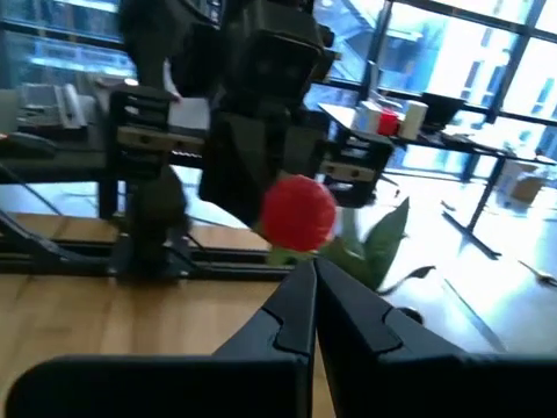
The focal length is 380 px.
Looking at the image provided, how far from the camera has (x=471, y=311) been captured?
7.095 feet

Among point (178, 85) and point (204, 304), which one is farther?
point (204, 304)

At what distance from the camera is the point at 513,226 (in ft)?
11.373

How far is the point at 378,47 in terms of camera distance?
11.520 feet

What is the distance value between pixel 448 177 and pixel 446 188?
190 millimetres

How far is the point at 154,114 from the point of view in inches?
8.73

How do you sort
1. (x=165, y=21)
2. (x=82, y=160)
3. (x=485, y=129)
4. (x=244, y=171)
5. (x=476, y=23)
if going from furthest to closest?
(x=476, y=23), (x=485, y=129), (x=82, y=160), (x=165, y=21), (x=244, y=171)

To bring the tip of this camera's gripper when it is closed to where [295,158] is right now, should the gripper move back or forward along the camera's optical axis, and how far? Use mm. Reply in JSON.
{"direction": "forward", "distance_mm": 113}

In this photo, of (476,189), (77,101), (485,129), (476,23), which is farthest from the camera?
(476,189)

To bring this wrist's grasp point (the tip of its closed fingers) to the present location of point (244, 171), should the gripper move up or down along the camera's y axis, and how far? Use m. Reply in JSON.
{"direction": "up", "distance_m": 0.039}

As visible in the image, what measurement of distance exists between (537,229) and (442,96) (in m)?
1.974

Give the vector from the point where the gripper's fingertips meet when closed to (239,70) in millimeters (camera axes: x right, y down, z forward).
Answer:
(-36, -103, 121)

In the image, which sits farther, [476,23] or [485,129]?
[476,23]

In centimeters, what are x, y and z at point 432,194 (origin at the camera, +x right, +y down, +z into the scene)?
(156.9, -14.8, 379.3)

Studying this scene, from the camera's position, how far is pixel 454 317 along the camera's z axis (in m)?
2.080

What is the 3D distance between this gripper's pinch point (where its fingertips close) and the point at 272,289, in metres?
0.549

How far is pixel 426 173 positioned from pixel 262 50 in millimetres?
4049

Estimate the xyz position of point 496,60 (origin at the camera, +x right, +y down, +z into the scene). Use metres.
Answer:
(2.221, -1.510, 3.761)

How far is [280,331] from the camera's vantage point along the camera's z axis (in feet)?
0.211

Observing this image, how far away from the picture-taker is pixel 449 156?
154.75 inches

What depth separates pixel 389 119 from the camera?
2249 mm

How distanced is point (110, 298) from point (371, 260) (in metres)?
0.380

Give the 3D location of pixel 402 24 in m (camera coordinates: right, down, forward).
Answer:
(1.158, -1.722, 3.471)

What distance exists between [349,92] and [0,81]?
305.9 centimetres

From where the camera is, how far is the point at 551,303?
2.389 meters

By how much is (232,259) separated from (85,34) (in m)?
3.182

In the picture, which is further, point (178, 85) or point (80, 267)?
point (80, 267)
